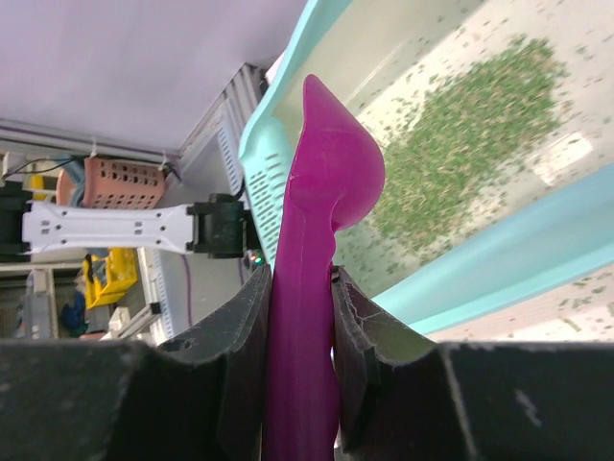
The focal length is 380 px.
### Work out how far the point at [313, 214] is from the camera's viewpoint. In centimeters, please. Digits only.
15.4

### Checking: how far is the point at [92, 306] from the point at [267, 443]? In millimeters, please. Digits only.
3164

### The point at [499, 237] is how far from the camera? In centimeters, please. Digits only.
21.7

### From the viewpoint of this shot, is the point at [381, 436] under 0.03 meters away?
no

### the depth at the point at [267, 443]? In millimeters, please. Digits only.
104

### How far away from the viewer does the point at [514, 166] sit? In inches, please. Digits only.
13.9

